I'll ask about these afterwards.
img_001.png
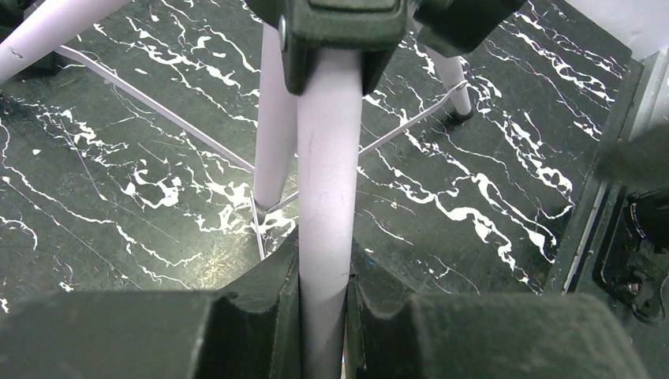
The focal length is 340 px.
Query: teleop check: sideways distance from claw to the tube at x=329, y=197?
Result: 0.1 inches right
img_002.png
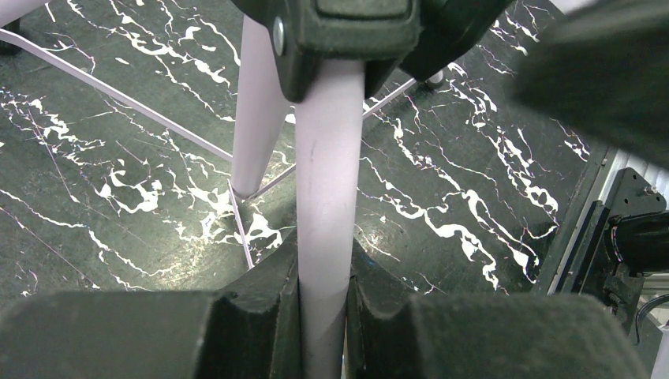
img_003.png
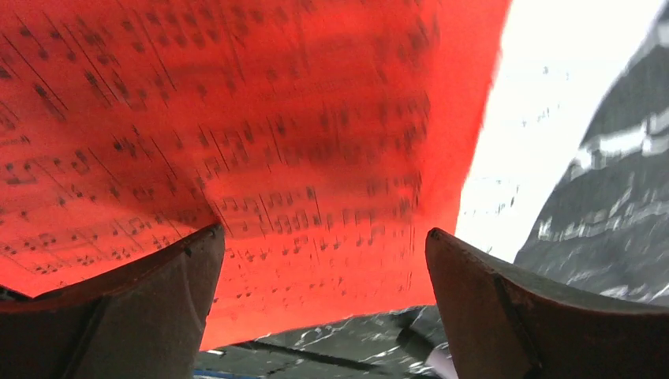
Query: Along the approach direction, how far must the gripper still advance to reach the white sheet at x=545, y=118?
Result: Approx. 0.6 inches
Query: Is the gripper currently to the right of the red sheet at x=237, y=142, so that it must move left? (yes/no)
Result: Yes
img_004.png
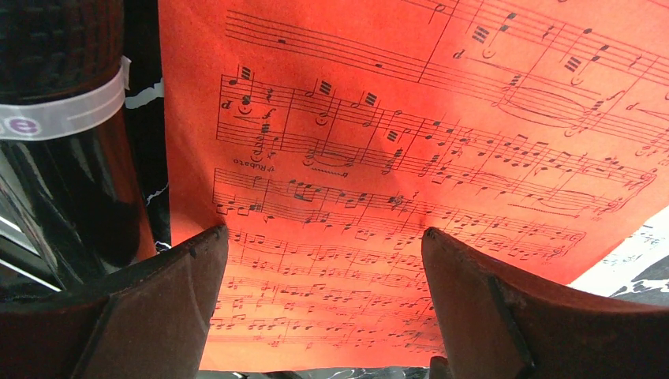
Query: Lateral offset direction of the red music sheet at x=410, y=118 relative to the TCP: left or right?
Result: Right
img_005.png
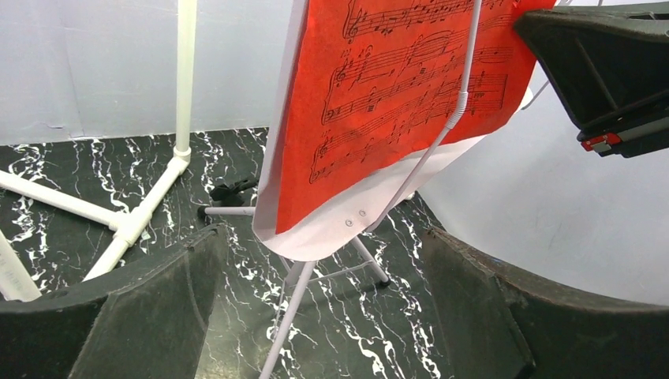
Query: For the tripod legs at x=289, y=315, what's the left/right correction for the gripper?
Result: 1.9 inches left
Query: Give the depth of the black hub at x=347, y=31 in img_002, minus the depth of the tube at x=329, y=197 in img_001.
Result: -1.1 inches
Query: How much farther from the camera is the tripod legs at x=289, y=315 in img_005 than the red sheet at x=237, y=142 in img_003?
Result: 13.1 inches
